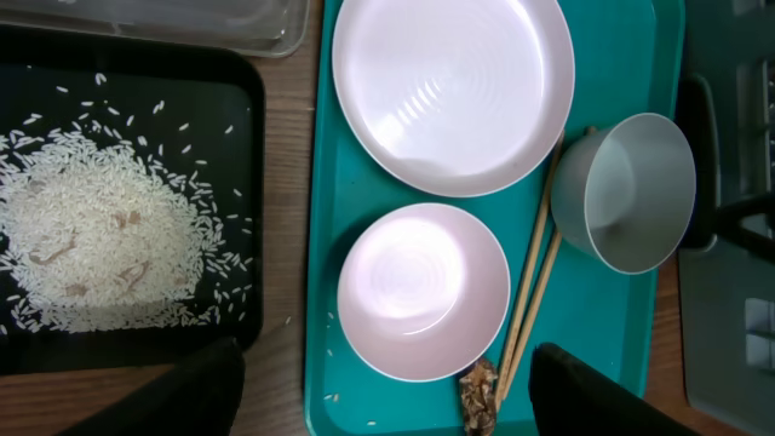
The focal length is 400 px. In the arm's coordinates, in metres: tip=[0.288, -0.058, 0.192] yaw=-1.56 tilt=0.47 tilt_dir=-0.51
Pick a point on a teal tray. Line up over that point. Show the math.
Teal tray: at (596, 314)
Going straight down, the gripper lands at: (321, 251)
Offset right in the image ≈ 0.243 m
Offset up in the image ≈ -0.064 m
Image right, in the arm's axes = (cos(yaw), sin(yaw)) = (cos(-1.56), sin(-1.56)) = (0.011, -1.000)
Image up, in the arm's axes = (-sin(yaw), cos(yaw)) = (1.000, 0.011)
Move = offset right * image right + offset up * image up = 0.243 * (0.011, -1.000) + (-0.064) * (1.000, 0.011) = (-0.061, -0.244) m
New position = tip + move = (0.288, -0.058) + (-0.061, -0.244) = (0.227, -0.302) m
Length of the move = sqrt((-0.061)^2 + (-0.244)^2) = 0.252 m
Lined up to begin with (within 0.02 m)? 0.252 >= 0.02, so no
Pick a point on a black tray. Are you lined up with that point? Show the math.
Black tray: at (202, 79)
Going straight down, the gripper lands at: (321, 251)
Offset right in the image ≈ -0.078 m
Offset up in the image ≈ 0.115 m
Image right, in the arm's axes = (cos(yaw), sin(yaw)) = (cos(-1.56), sin(-1.56)) = (0.011, -1.000)
Image up, in the arm's axes = (-sin(yaw), cos(yaw)) = (1.000, 0.011)
Move = offset right * image right + offset up * image up = -0.078 * (0.011, -1.000) + 0.115 * (1.000, 0.011) = (0.114, 0.079) m
New position = tip + move = (0.288, -0.058) + (0.114, 0.079) = (0.402, 0.021) m
Length of the move = sqrt(0.114^2 + 0.079^2) = 0.139 m
Lined up (within 0.02 m)? 0.139 >= 0.02, so no
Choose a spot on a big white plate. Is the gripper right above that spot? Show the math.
Big white plate: at (453, 67)
Going straight down, the gripper lands at: (321, 251)
Offset right in the image ≈ 0.097 m
Offset up in the image ≈ 0.137 m
Image right, in the arm's axes = (cos(yaw), sin(yaw)) = (cos(-1.56), sin(-1.56)) = (0.011, -1.000)
Image up, in the arm's axes = (-sin(yaw), cos(yaw)) = (1.000, 0.011)
Move = offset right * image right + offset up * image up = 0.097 * (0.011, -1.000) + 0.137 * (1.000, 0.011) = (0.138, -0.095) m
New position = tip + move = (0.288, -0.058) + (0.138, -0.095) = (0.426, -0.153) m
Length of the move = sqrt(0.138^2 + (-0.095)^2) = 0.168 m
Lined up (within 0.02 m)? 0.168 >= 0.02, so no
